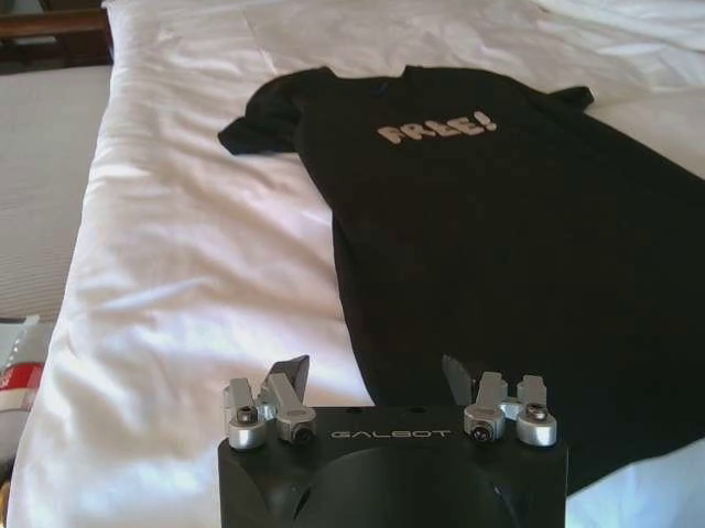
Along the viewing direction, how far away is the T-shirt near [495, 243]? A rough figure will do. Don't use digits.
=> Forty-one centimetres.
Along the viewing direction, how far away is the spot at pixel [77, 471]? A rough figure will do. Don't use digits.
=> Twenty-six centimetres.
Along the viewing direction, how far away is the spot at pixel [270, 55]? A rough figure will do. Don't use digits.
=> Eighty-three centimetres.
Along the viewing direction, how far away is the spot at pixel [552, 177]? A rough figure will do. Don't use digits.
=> Forty-nine centimetres.
